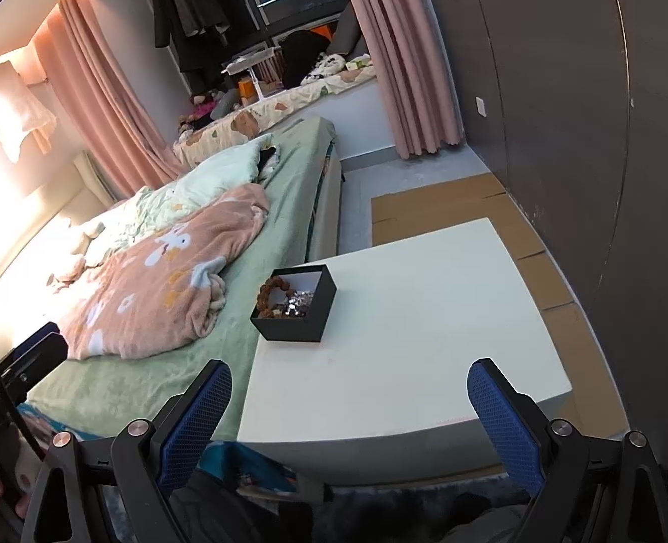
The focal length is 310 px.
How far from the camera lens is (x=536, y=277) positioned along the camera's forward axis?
89.7 centimetres

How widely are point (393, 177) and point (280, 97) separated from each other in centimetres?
87.8

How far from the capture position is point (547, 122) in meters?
0.697

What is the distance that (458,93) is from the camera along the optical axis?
1.521 metres

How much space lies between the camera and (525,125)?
85.7cm

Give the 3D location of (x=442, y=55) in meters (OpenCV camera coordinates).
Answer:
(0.594, -1.225, 1.357)

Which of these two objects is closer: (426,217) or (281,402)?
(281,402)

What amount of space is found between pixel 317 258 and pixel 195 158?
157.7 cm

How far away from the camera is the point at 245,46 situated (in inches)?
85.33

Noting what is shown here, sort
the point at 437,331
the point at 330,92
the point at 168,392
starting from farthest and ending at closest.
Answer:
1. the point at 330,92
2. the point at 168,392
3. the point at 437,331

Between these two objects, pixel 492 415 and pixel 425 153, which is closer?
pixel 492 415

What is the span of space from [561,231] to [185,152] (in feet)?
7.458

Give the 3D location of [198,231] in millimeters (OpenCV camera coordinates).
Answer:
(-367, -108, 776)

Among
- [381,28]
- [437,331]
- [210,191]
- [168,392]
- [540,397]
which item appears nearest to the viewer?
[540,397]

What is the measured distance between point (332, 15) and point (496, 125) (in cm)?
188.4

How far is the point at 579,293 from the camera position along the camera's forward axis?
75.1 centimetres

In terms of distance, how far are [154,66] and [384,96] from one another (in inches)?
77.06

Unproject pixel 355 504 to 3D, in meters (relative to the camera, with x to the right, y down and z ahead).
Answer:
(0.046, 0.564, 0.597)

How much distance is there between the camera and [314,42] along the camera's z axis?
183.9 cm

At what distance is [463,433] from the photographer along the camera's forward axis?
327mm

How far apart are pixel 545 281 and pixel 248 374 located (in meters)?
0.944

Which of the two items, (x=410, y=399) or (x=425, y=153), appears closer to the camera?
(x=410, y=399)

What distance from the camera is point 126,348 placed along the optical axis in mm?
579
